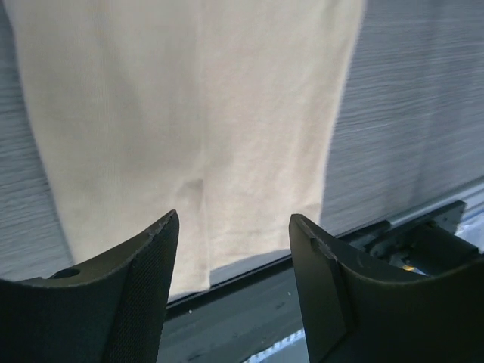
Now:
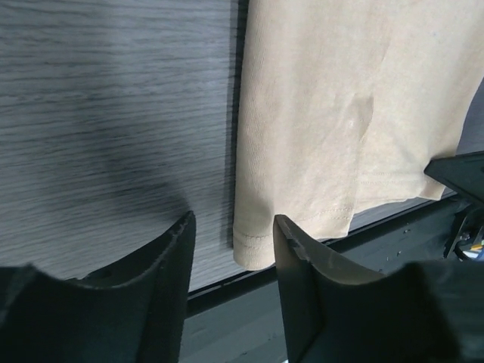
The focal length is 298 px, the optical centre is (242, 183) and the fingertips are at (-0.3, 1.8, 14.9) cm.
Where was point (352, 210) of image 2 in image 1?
[206, 269]
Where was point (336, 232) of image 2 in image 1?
[197, 286]
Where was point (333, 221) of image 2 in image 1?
[192, 278]
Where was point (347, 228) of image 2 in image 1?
[207, 282]
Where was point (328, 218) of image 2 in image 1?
[186, 276]
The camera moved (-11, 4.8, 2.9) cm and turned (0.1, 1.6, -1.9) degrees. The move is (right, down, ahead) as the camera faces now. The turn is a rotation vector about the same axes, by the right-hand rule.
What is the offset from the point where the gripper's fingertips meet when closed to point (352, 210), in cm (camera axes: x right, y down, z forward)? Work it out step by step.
Match in image 1: (206, 269)
Lens distortion: small
Corrected for the turn = (206, 269) rotated by (-0.1, -1.6, 1.9) degrees = (195, 269)
Disparity in x = 195 - 352 = -157 px
Pixels from centre = 195 - 242 = -47 px
Depth = (focal length × move right - pixels from centre × move ahead) / disparity = (298 × (-11) - (-47) × 2.9) / (-157) = (-3278 - (-136.3)) / (-157) = -3141.7 / (-157) = 20.0 cm
Right of the camera = (x - centre x) × depth / focal length = (352 - 242) × 20.0 / 298 = 7.4 cm
Down from the camera = (y - centre y) × depth / focal length = (210 - 183) × 20.0 / 298 = 1.8 cm
Offset = (right, down, depth) - fingertips = (7.4, 1.8, 20.0) - (-0.3, 1.8, 14.9) = (7.7, 0.0, 5.1) cm
Between the fingers? no
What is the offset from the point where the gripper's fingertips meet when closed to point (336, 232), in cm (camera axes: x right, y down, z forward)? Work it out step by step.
Match in image 1: (197, 286)
Lens distortion: small
Corrected for the turn = (197, 286) rotated by (-0.1, -1.6, 1.9) degrees = (185, 285)
Disparity in x = 185 - 336 = -151 px
Pixels from centre = 185 - 242 = -57 px
Depth = (focal length × move right - pixels from centre × move ahead) / disparity = (298 × (-11) - (-57) × 2.9) / (-151) = (-3278 - (-165.3)) / (-151) = -3112.7 / (-151) = 20.6 cm
Right of the camera = (x - centre x) × depth / focal length = (336 - 242) × 20.6 / 298 = 6.5 cm
Down from the camera = (y - centre y) × depth / focal length = (232 - 183) × 20.6 / 298 = 3.4 cm
Offset = (right, down, depth) - fingertips = (6.5, 3.4, 20.6) - (-0.3, 1.8, 14.9) = (6.8, 1.6, 5.7) cm
Between the fingers? no
